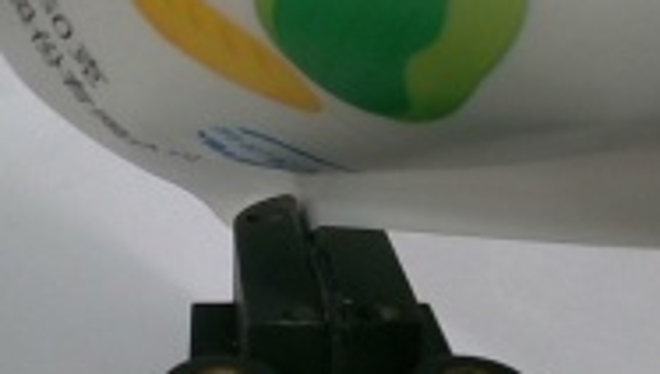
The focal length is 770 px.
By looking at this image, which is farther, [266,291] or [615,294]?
[615,294]

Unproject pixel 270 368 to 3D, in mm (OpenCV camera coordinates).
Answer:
(-6, 18, 76)

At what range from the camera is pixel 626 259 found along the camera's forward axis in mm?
183

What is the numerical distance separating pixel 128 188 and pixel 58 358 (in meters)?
0.06

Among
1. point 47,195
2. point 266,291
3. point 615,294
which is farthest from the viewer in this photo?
point 47,195

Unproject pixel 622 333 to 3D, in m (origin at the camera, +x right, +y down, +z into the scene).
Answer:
(0.061, 0.031, 0.169)

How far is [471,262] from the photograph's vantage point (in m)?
0.19

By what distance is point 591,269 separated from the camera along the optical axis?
18.2cm

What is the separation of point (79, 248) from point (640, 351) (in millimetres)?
143

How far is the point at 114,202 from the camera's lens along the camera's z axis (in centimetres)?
22.2

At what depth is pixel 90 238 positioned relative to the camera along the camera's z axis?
0.21 m

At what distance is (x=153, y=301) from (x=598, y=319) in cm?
10.5

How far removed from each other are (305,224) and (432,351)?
2.6 cm

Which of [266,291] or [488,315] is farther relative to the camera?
[488,315]

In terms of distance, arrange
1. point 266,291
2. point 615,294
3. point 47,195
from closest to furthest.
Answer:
point 266,291 < point 615,294 < point 47,195

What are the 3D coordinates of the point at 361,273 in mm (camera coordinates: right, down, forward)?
(3, 10, 89)

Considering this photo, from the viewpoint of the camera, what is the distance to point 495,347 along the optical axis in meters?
0.17

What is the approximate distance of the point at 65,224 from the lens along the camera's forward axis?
0.22 m

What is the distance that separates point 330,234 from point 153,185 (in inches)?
5.47

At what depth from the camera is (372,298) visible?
84 mm

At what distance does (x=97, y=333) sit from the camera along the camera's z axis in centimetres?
18.7

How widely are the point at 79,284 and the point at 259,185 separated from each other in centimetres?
11.8
